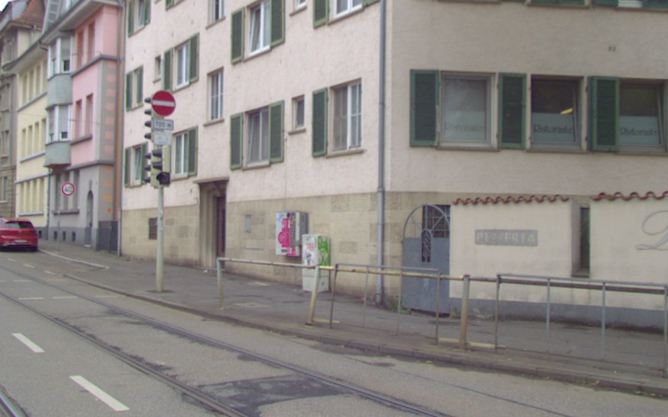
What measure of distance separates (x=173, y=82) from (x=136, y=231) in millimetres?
5840

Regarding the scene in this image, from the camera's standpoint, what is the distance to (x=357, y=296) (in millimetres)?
14891

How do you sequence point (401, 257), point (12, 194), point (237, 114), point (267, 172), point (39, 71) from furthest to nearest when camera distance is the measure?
point (12, 194) > point (39, 71) > point (237, 114) > point (267, 172) > point (401, 257)

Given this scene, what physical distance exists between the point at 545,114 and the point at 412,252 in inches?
160

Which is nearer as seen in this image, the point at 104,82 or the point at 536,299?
the point at 536,299

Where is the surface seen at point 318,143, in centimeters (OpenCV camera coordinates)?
(-36, -146, 1611)

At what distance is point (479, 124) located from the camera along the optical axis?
48.2ft

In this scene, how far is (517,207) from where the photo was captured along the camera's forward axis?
12007 millimetres

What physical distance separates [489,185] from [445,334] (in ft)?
15.9

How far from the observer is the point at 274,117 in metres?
17.8

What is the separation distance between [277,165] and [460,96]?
5.04 m

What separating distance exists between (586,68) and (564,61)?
0.47m

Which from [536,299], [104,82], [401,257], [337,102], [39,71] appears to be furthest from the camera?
[39,71]

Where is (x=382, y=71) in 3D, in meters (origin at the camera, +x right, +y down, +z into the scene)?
(0.95, -2.69, 14.30)

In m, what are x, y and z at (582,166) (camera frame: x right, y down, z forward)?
(5.05, -0.83, 14.97)

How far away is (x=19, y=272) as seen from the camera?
21853 millimetres

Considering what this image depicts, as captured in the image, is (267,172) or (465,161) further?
(267,172)

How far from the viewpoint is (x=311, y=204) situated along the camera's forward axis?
1638 centimetres

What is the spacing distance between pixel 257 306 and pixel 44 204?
90.9 ft

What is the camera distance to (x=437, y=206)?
14.3 metres

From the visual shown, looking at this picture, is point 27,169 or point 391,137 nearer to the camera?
point 391,137

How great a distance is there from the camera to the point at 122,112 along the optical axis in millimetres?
30453

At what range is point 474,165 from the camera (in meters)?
14.5
